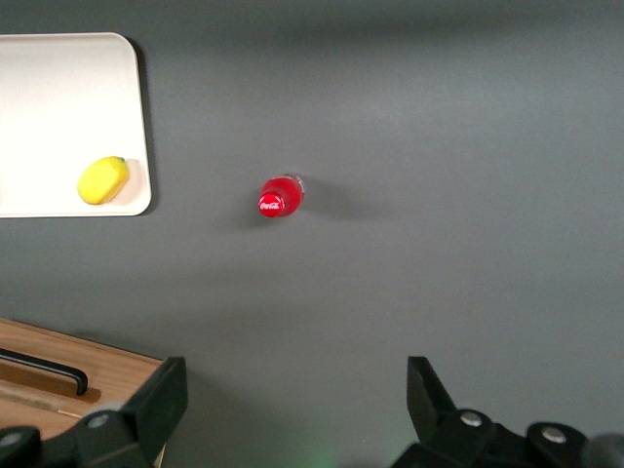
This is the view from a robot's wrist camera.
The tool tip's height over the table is 444 millimetres.
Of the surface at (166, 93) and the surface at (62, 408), the surface at (166, 93) is lower.
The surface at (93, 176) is 45 millimetres above the table.
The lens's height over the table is 586 millimetres.
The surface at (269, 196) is 185 millimetres above the table.
